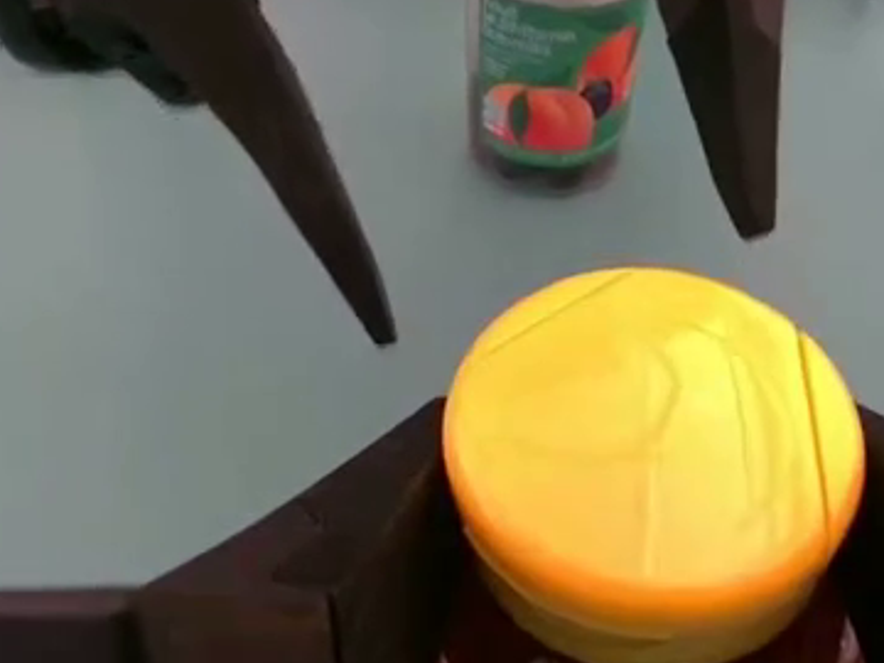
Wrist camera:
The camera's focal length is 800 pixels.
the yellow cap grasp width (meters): 0.043
